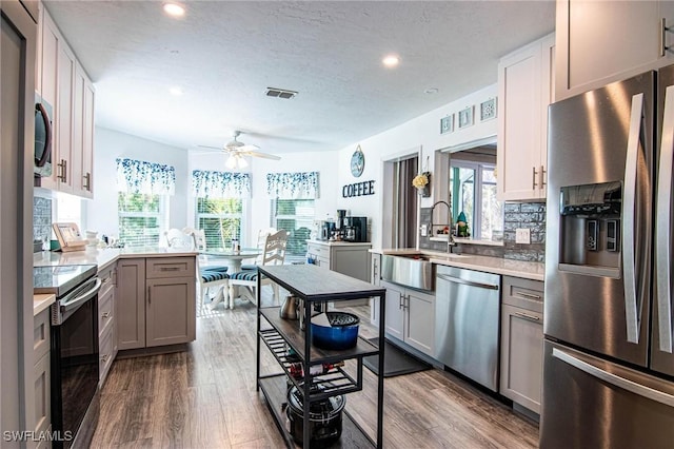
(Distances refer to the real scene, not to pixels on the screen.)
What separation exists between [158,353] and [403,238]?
3.23 meters

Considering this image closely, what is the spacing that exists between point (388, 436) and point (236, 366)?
1463mm

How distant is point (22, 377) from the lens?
97 cm

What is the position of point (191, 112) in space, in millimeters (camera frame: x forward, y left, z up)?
(4156, 1688, 1298)

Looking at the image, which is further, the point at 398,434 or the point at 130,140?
the point at 130,140

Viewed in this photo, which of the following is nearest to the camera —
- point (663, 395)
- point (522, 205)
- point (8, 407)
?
point (8, 407)

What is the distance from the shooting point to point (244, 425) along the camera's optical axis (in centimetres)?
213

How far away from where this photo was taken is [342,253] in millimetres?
5070

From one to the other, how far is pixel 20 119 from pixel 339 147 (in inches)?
208

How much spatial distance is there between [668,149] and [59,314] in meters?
2.34

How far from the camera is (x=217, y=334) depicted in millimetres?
3740

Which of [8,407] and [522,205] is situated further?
[522,205]

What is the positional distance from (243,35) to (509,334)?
8.62 feet

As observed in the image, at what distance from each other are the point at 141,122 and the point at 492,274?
15.1 ft

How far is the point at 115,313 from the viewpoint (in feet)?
9.58

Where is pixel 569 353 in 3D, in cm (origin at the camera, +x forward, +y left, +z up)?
(154, -100, -56)

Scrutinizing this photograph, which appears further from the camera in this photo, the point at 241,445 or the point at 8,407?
the point at 241,445

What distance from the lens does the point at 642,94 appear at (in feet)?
4.26

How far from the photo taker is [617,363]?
138 centimetres

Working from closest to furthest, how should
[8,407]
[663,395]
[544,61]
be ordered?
[8,407], [663,395], [544,61]

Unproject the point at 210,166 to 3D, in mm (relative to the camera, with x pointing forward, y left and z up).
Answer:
(6535, 2309, 1064)

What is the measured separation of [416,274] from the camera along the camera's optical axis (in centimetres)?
310

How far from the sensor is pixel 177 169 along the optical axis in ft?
20.3
